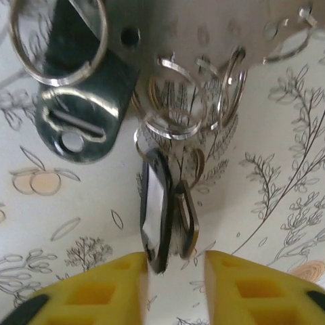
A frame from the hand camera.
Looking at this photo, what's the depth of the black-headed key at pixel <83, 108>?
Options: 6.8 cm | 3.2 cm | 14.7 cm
6.8 cm
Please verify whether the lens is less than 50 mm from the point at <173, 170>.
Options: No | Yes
No
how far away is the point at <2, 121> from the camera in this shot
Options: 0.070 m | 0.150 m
0.070 m
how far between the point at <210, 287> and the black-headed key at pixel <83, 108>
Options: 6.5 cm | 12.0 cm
6.5 cm
